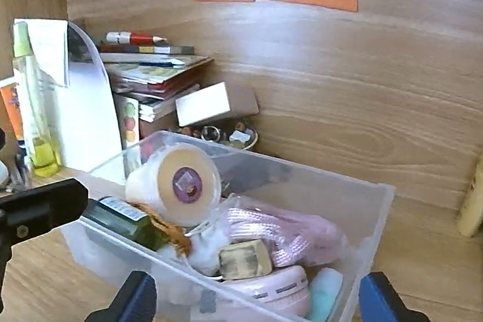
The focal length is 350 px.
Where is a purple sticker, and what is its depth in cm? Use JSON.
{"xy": [187, 183], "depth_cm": 27.1}
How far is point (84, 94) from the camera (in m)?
0.374
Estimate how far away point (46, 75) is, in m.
0.393
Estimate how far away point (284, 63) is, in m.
0.392
